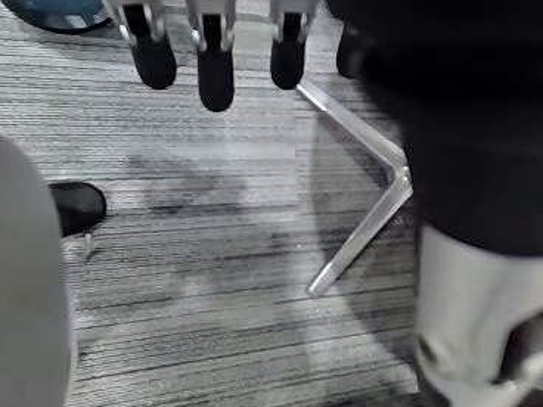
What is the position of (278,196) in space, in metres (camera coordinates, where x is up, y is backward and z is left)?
(0.011, -0.645, -0.010)

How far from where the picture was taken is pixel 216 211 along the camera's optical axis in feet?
2.004

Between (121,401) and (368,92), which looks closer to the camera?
(368,92)

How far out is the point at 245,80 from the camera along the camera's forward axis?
0.630 metres

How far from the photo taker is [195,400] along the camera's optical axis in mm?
598

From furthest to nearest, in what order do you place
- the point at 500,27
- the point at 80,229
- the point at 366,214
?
1. the point at 366,214
2. the point at 80,229
3. the point at 500,27

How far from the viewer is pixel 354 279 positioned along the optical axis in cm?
68.8

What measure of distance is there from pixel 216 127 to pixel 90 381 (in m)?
0.357

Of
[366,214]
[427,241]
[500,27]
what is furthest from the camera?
[366,214]

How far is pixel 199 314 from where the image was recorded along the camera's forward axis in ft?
1.972

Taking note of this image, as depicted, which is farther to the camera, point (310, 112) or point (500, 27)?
point (310, 112)

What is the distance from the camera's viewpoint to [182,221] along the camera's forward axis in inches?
23.33

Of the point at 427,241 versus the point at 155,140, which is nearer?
the point at 427,241

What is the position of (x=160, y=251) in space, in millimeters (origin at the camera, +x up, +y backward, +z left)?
(-61, -582, 144)

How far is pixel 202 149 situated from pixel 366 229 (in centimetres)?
26.0

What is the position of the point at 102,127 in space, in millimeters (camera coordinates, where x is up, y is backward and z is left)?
(97, -556, 213)

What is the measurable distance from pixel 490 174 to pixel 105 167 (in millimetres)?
557

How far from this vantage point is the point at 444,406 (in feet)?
0.267

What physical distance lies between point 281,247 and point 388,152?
20.6cm

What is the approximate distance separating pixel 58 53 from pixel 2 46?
0.061 metres

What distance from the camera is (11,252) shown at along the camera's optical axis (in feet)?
0.411

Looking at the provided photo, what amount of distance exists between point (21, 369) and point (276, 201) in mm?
526

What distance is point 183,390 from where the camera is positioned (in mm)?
592
